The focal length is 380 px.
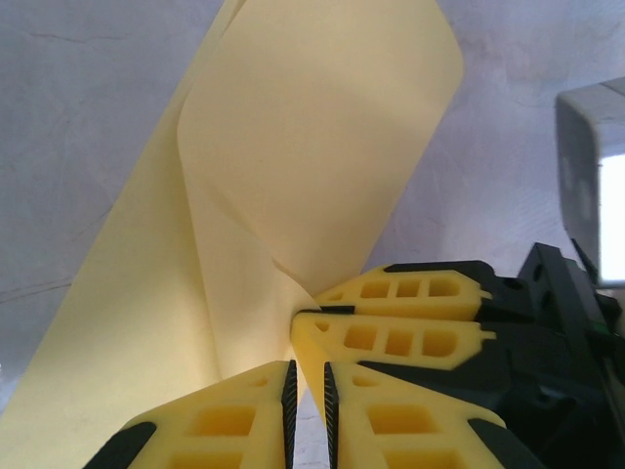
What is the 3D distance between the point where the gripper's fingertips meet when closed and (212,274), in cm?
4.3

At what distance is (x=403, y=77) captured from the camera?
5.77 inches

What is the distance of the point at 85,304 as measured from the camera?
0.093 m

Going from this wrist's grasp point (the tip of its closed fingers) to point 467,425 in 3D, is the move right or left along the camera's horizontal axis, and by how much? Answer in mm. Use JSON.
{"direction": "right", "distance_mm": 24}

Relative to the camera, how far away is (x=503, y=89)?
7.93 inches

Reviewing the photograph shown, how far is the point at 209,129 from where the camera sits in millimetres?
101

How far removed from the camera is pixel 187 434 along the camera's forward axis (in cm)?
6.0

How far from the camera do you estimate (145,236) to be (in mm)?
98

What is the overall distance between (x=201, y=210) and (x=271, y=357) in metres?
0.062

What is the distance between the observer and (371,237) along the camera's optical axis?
16.1 cm

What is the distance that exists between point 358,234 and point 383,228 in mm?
16

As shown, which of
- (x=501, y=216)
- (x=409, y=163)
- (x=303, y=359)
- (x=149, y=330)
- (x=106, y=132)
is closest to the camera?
(x=106, y=132)

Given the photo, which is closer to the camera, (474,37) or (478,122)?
(474,37)

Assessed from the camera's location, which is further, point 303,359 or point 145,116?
point 303,359

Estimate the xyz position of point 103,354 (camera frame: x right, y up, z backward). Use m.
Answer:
(-0.053, -0.031, -0.099)

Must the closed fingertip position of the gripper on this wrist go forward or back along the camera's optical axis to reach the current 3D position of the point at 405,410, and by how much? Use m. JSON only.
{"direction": "back", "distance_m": 0.024}

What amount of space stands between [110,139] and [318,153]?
0.065 meters

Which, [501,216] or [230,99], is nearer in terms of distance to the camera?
[230,99]

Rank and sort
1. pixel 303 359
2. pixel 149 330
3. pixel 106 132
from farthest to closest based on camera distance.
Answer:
1. pixel 303 359
2. pixel 149 330
3. pixel 106 132

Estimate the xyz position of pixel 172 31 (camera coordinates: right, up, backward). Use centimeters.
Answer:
(-3.1, 4.8, -8.9)

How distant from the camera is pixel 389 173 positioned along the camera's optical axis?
157mm

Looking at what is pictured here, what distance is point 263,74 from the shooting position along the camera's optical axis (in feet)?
0.352

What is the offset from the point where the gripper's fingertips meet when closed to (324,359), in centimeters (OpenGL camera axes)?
(0.5, -0.2, -2.3)

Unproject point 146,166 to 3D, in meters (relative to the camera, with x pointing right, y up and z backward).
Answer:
(-0.039, 0.017, -0.094)

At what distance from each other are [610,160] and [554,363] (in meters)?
0.051

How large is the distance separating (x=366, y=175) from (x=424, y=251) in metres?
0.066
